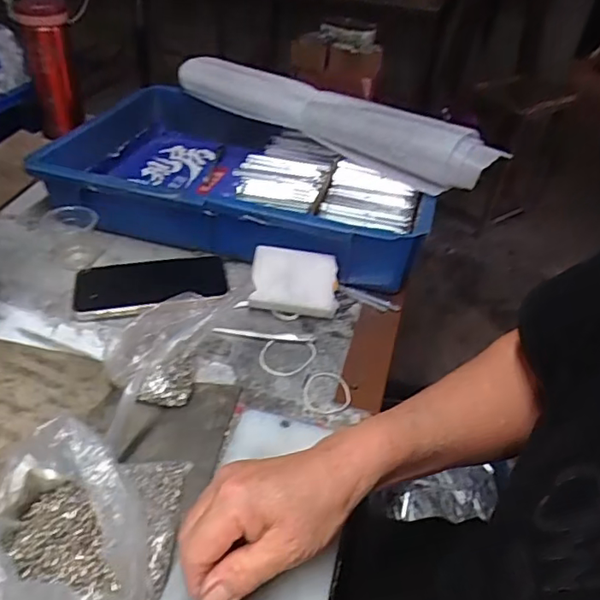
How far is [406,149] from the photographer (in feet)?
1.807

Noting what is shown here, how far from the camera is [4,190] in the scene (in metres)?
0.656

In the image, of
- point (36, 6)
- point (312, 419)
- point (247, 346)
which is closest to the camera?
point (312, 419)

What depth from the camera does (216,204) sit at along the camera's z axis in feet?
1.745

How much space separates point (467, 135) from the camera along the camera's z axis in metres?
0.538

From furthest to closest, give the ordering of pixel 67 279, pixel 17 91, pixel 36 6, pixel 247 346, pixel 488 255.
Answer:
1. pixel 488 255
2. pixel 17 91
3. pixel 36 6
4. pixel 67 279
5. pixel 247 346

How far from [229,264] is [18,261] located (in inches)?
8.56

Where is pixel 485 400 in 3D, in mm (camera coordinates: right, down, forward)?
(123, 66, 363)

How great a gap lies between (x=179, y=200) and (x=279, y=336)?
0.167m

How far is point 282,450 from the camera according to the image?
1.348 ft

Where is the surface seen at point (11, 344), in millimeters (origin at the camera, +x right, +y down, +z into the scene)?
(-248, 38, 471)

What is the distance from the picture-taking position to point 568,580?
0.748 feet

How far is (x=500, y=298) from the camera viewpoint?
1.530 m

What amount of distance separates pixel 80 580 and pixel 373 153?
46.3cm

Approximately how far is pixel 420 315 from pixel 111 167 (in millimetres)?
976

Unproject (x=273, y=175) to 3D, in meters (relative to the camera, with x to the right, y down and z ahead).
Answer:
(-0.031, -0.144, 0.636)

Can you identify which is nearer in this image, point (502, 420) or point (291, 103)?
point (502, 420)

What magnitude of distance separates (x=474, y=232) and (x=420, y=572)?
138.9 cm

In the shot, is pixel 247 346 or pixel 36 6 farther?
pixel 36 6

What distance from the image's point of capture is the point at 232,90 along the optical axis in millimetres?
679

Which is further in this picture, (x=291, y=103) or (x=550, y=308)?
(x=291, y=103)

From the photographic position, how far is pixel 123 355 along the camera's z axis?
0.419m

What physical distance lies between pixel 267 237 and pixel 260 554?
1.032 ft
